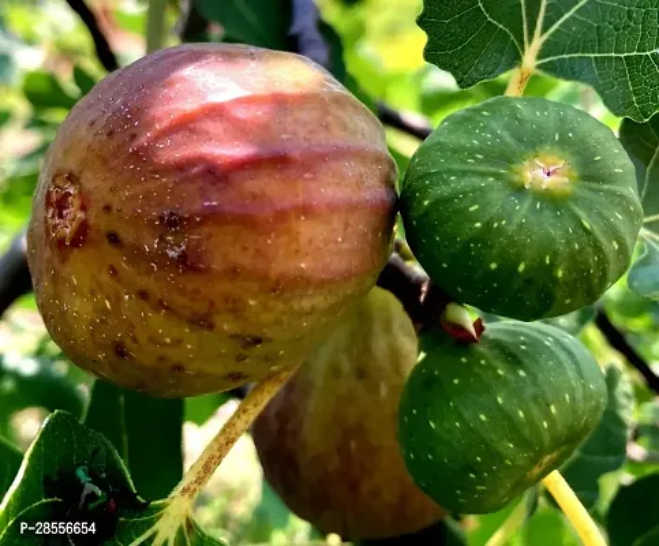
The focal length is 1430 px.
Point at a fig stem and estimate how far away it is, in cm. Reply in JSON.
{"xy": [229, 434], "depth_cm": 21.1}
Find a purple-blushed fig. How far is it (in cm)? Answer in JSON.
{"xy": [208, 219], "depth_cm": 18.8}
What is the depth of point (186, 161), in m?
0.189
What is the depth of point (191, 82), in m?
0.195
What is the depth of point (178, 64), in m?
0.199
